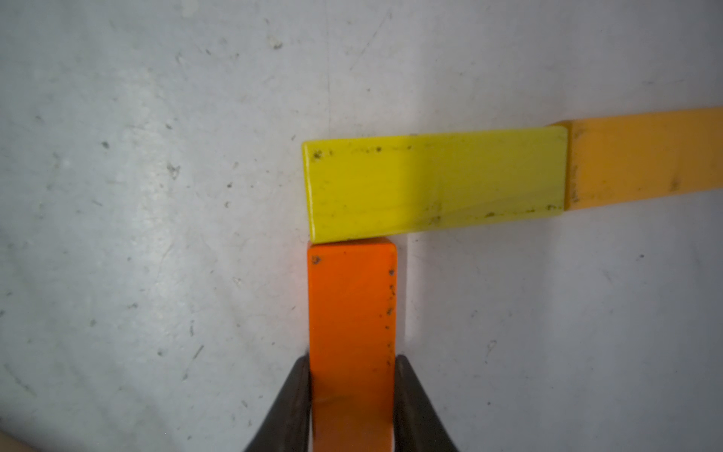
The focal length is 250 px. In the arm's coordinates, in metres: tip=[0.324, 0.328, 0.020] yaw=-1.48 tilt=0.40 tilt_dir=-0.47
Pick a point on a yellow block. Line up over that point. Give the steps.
Yellow block: at (434, 187)
Where the gripper would land: (353, 370)
Gap right in the image ≈ 0.023 m
Gap up in the image ≈ 0.063 m
Image right, in the arm's axes = (cos(yaw), sin(yaw)) = (cos(-1.48), sin(-1.48)) = (0.091, -0.996)
Image up, in the arm's axes = (-sin(yaw), cos(yaw)) = (0.996, 0.091)
Move = gap right × image right + gap up × image up = 0.023 × (0.091, -0.996) + 0.063 × (0.996, 0.091) = (0.065, -0.017) m
Target = tip + move = (0.324, 0.328) + (0.065, -0.017) = (0.389, 0.311) m
Length of the move = √(0.065² + (-0.017)²) = 0.067 m
Lined up to begin with (within 0.02 m)? 0.067 ≥ 0.02, so no
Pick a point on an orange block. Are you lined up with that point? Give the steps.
Orange block: at (352, 313)
Where the gripper would land: (353, 370)
Gap right in the image ≈ -0.004 m
Gap up in the image ≈ 0.026 m
Image right, in the arm's axes = (cos(yaw), sin(yaw)) = (cos(-1.48), sin(-1.48)) = (0.091, -0.996)
Image up, in the arm's axes = (-sin(yaw), cos(yaw)) = (0.996, 0.091)
Move = gap right × image right + gap up × image up = -0.004 × (0.091, -0.996) + 0.026 × (0.996, 0.091) = (0.026, 0.006) m
Target = tip + move = (0.324, 0.328) + (0.026, 0.006) = (0.350, 0.334) m
Length of the move = √(0.026² + 0.006²) = 0.027 m
Lined up (within 0.02 m)? 0.027 ≥ 0.02, so no
